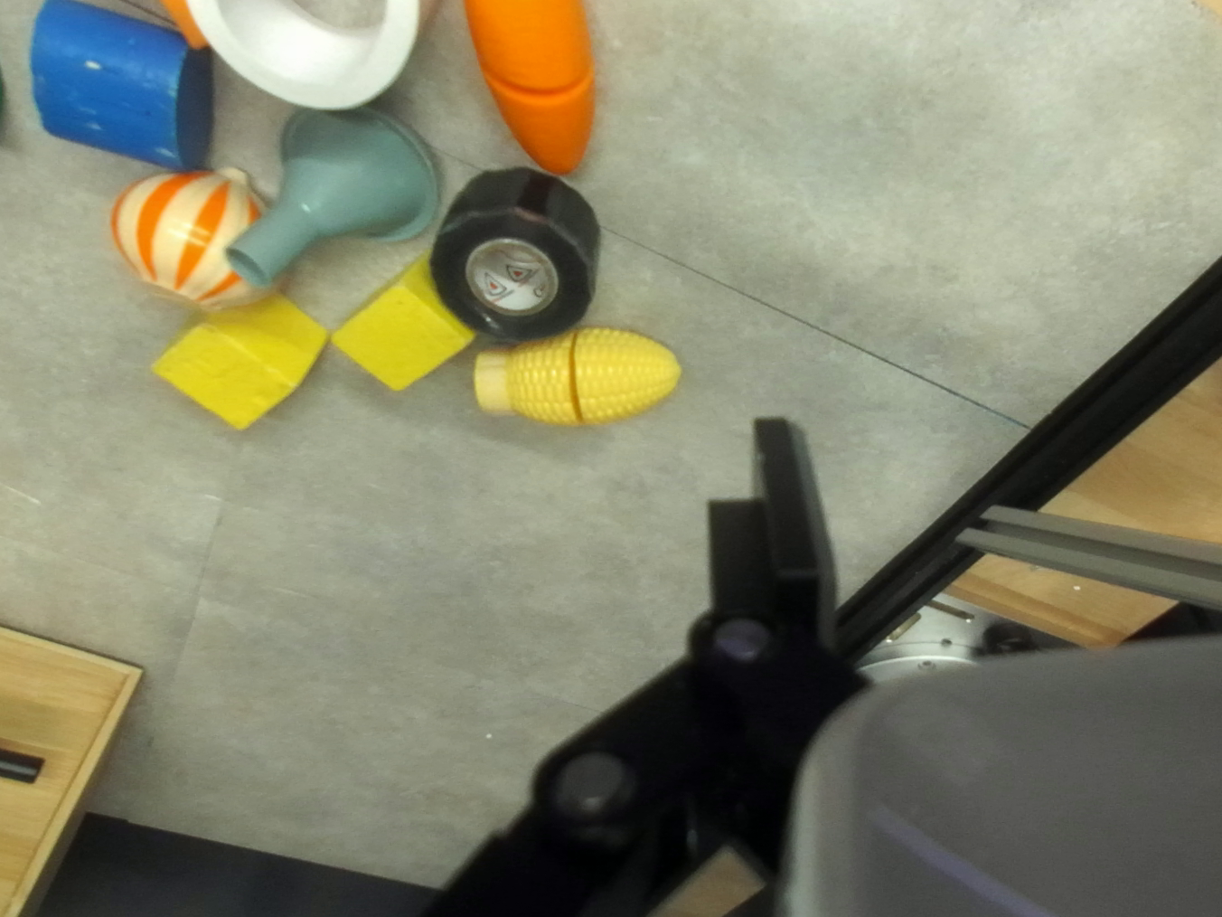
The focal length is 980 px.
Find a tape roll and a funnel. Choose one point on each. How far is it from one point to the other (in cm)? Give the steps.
Tape roll: pixel (519, 233), depth ≈ 32.2 cm
Funnel: pixel (356, 162), depth ≈ 32.2 cm
Gap across the image ≈ 5.9 cm
Depth gap = 32.2 - 32.2 = 0.0 cm
Straight-line distance = sqrt(gap across the image^2 + depth gap^2) = sqrt(5.9^2 + 0.0^2) = 5.9 cm
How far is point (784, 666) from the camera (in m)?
0.101
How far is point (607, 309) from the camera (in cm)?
38.5
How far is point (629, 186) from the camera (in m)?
0.347
